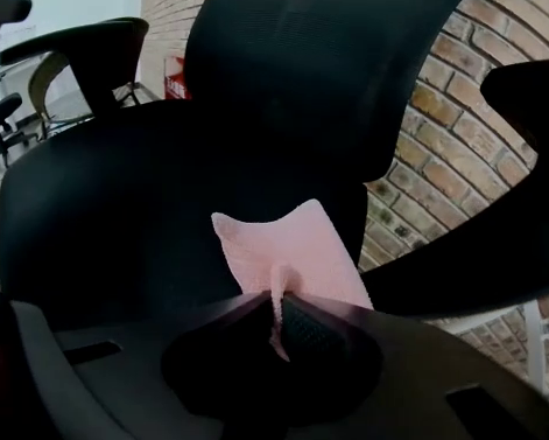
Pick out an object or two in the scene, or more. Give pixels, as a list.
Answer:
- seat (124, 208)
- cloth (296, 250)

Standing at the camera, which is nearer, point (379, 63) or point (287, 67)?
point (379, 63)

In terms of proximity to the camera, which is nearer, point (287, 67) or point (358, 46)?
point (358, 46)

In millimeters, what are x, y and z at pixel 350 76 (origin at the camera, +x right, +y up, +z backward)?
(106, 198, -188)

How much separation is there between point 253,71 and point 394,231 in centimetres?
53.0

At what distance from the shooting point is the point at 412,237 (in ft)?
1.379

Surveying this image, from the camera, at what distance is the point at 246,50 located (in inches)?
9.08

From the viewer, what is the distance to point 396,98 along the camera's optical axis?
172mm

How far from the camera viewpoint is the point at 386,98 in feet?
0.587

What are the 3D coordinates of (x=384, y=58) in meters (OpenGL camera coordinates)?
(0.145, 0.209, -0.154)

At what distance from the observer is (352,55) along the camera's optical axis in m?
0.172

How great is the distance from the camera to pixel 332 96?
0.699ft

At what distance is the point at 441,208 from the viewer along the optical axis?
331 millimetres

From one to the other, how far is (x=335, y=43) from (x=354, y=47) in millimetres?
29

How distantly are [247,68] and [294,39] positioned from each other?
3.83 inches

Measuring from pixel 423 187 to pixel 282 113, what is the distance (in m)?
0.372

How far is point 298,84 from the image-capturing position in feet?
0.742
